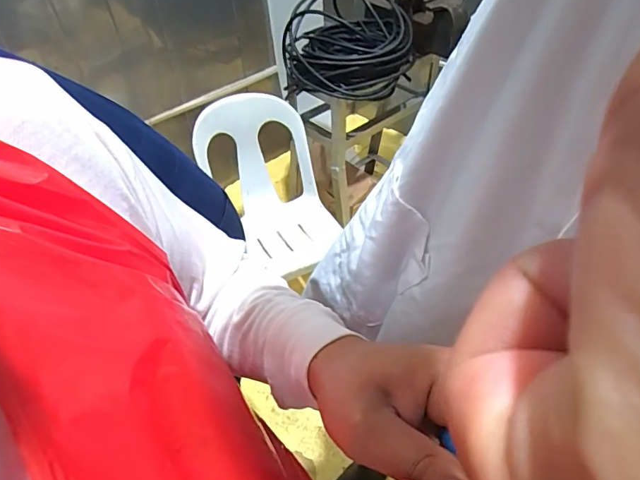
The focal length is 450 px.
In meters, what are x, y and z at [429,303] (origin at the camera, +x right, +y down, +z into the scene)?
(0.096, 0.055, 0.383)

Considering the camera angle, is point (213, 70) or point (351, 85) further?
point (213, 70)

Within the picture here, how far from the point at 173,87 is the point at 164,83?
36 millimetres

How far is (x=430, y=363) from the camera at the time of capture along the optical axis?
0.215 m

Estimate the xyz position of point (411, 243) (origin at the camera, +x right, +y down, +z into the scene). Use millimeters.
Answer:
(89, 3, 422)

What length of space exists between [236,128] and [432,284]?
120.2cm

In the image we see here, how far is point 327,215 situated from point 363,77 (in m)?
0.478

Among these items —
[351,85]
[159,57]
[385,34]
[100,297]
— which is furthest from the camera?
[159,57]

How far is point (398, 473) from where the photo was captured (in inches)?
7.48

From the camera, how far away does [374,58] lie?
1.397 metres

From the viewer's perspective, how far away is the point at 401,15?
1.512 metres

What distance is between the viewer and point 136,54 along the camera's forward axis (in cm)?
182.6

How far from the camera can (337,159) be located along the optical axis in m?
1.580

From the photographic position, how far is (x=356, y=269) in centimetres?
47.6

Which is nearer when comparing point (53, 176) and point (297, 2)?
point (53, 176)

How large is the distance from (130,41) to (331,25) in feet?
2.657

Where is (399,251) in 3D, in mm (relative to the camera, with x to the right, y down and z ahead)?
(79, 12, 434)

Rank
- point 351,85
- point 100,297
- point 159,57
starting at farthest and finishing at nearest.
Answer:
point 159,57 → point 351,85 → point 100,297

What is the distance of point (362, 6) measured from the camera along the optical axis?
152.3 centimetres

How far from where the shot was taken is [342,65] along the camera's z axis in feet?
4.591

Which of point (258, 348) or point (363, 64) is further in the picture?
point (363, 64)

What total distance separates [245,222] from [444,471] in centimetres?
148.6
